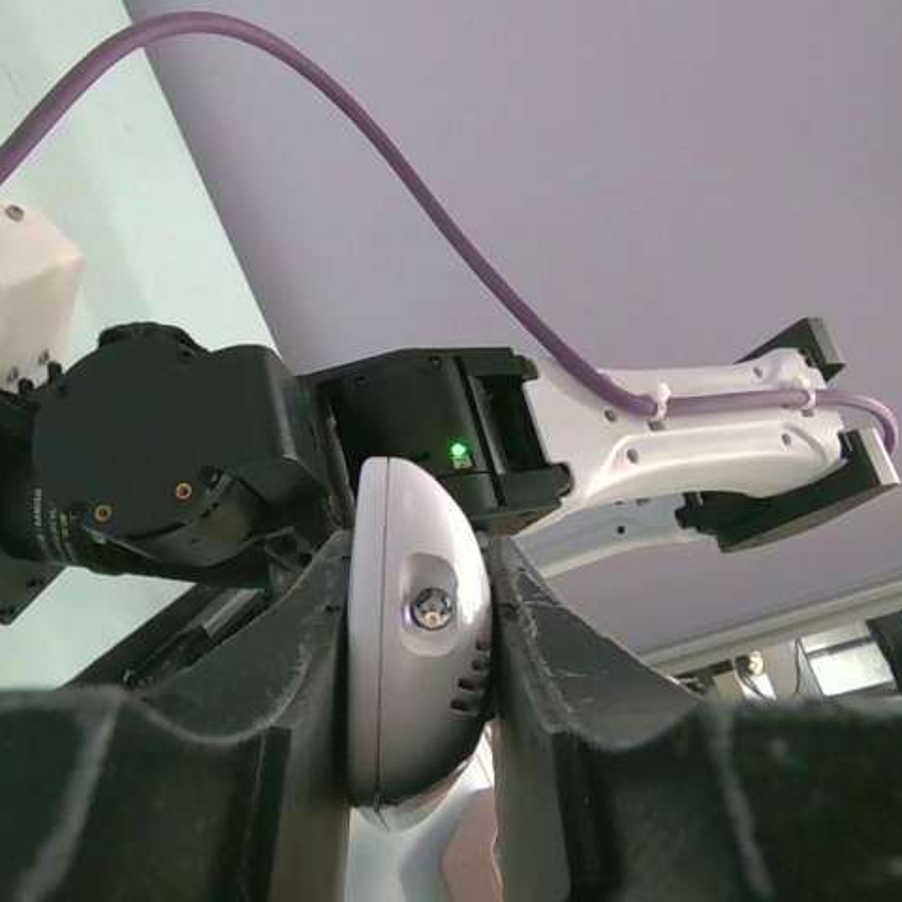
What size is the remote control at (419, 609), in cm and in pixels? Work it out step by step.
True size ≈ 4.4 cm
Endpoints: (415, 806), (423, 469)
Apparent size = sqrt((423 - 415)^2 + (806 - 469)^2) = 337 px
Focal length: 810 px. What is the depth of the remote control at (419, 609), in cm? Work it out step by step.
Depth = focal length * true size / apparent size = 810 * 4.4 / 337 = 10.6 cm
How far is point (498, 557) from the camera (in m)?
0.129
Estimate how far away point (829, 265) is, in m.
0.757
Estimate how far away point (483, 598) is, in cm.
10.7
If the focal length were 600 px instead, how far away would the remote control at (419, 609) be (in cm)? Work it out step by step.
Depth = focal length * true size / apparent size = 600 * 4.4 / 337 = 7.8 cm
